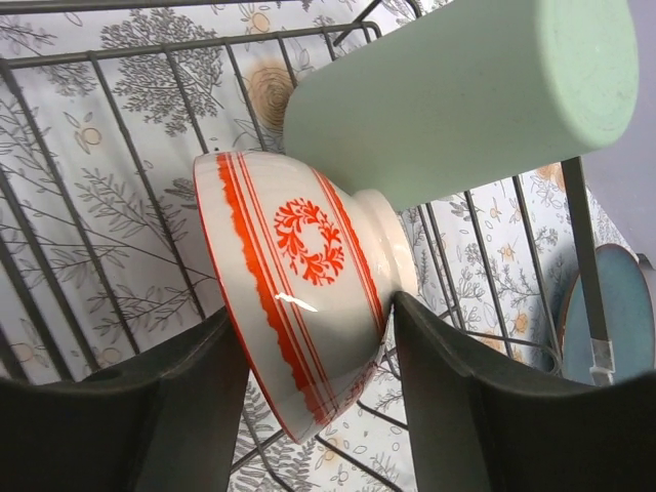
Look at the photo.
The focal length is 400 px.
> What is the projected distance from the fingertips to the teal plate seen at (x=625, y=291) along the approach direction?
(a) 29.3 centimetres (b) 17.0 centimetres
b
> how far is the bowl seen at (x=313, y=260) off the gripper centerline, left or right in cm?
left 0.3 centimetres
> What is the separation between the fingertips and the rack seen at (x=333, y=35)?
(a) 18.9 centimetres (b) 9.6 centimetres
a
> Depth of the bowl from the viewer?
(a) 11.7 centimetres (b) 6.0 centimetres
a
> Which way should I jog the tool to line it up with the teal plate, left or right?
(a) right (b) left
a
